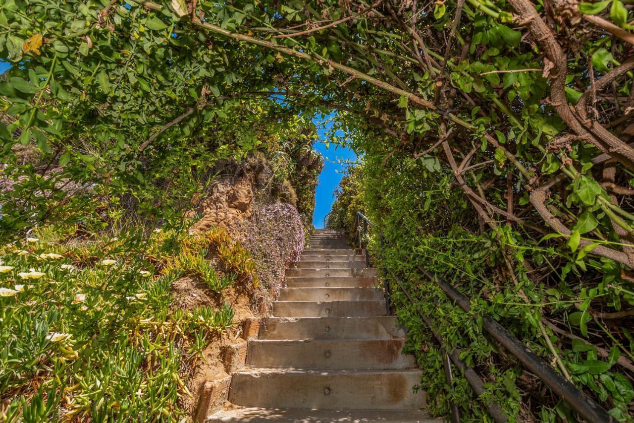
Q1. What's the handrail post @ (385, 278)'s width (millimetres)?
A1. 37 millimetres

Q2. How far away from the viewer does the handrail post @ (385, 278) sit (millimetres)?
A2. 3087 millimetres

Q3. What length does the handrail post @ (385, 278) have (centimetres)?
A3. 77.5 centimetres

